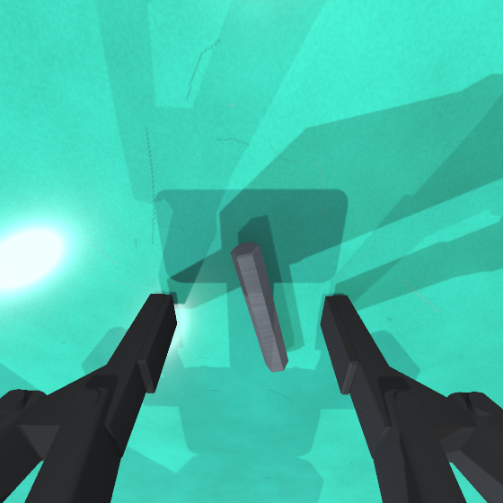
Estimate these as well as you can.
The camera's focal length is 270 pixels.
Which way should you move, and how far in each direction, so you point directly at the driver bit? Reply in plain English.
In the plane normal to the approach direction, the tool must move to align with the driver bit by 0.004 metres to the right and 0.006 metres up.

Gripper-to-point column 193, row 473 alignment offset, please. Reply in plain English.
Relative to where the gripper currently aims, point column 193, row 473 lies 0.035 metres to the left and 0.139 metres down.

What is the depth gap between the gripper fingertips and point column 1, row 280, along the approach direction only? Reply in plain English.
Measured along the approach axis, the fingertips are short of point column 1, row 280 by 0.006 metres.

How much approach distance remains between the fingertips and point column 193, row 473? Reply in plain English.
Looking down the gripper's axis, the fingertips are behind point column 193, row 473 by 0.006 metres.

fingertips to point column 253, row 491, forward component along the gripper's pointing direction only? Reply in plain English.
Ignoring sideways offset, point column 253, row 491 is ahead of the fingertips along the approach axis by 0.005 metres.

